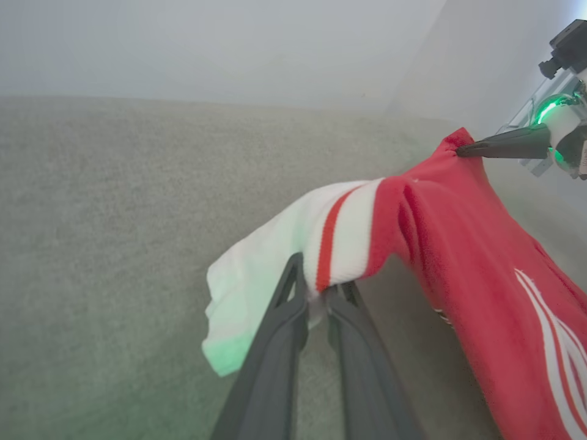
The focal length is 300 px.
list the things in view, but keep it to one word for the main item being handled Fabric
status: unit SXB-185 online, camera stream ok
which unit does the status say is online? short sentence The unit online is SXB-185.
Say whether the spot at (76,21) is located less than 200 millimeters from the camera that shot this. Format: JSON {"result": false}
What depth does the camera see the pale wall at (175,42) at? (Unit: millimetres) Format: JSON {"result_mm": 347}
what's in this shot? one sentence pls A wrist or gripper camera view of dark gripper fingers at a red and white piece of fabric over a plain grey surface, with another gripper holding the fabric at the right.
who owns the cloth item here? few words Can't tell from the photo.
